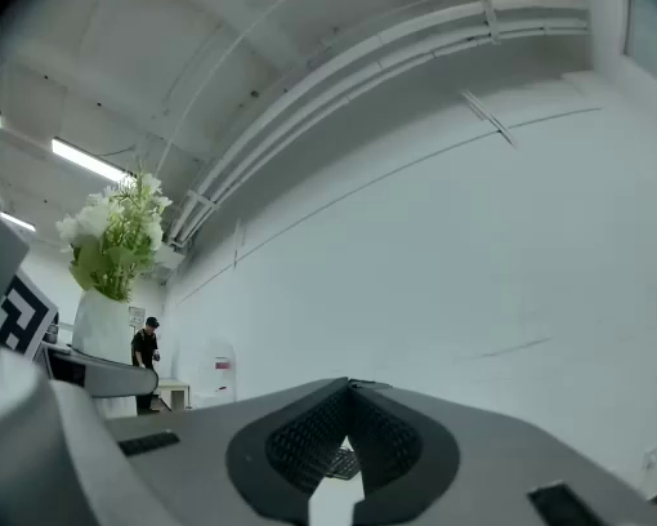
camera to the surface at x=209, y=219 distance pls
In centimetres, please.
395.9 centimetres
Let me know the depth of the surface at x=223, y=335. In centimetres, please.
201.6 centimetres
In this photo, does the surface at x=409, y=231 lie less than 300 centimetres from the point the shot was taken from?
yes
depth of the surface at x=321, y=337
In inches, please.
47.4 inches
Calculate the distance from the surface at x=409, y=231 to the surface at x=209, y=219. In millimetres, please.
4282 millimetres
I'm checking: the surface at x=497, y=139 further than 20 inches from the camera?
yes
